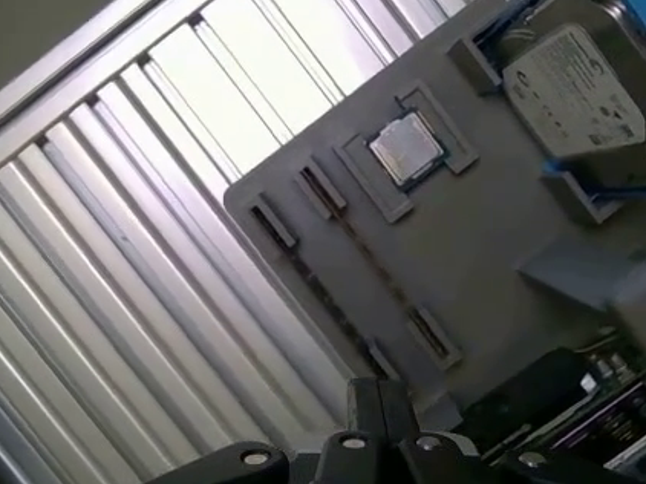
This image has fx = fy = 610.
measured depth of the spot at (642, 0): 200 millimetres
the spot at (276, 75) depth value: 359 millimetres
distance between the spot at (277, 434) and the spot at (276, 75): 219 millimetres
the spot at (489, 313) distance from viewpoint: 364 millimetres
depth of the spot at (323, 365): 375 millimetres
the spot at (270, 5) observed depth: 356 millimetres
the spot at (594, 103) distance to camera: 262 millimetres
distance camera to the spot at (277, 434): 379 millimetres
